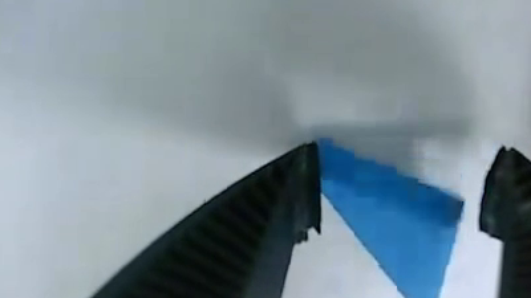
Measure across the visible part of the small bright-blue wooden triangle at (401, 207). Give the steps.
Physical size ≈ 1.9 cm
Edge pixels: (358, 241), (431, 184)
Size in pixels = sqrt((431 - 358)^2 + (241 - 184)^2) = 93 px
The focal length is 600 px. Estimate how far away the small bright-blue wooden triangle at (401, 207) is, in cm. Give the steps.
Depth = focal length * physical size / size in pixels = 600 * 1.9 / 93 = 12.3 cm
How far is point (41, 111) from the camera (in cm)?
11.8
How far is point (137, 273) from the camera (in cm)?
8.9
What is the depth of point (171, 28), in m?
0.115
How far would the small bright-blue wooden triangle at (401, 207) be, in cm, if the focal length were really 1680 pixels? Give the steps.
Depth = focal length * physical size / size in pixels = 1680 * 1.9 / 93 = 34.3 cm
